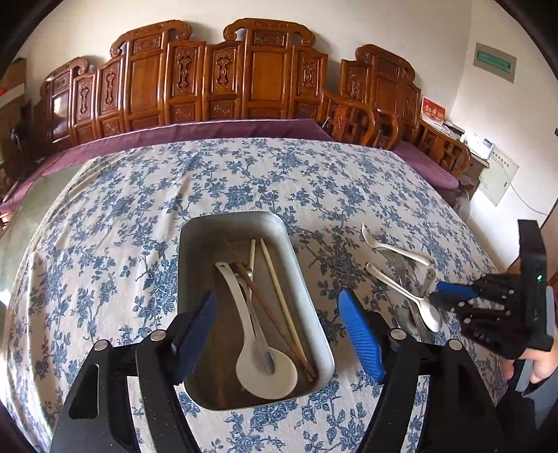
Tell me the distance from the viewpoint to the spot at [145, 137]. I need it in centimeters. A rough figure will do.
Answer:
81 cm.
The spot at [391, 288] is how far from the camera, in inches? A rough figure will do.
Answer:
11 in.
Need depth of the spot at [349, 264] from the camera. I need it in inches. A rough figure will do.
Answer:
12 in.
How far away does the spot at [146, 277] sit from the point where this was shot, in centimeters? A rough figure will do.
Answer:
23 cm.
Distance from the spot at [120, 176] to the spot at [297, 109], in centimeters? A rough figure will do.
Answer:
104 cm.
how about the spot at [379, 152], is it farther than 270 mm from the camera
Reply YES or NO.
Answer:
YES.
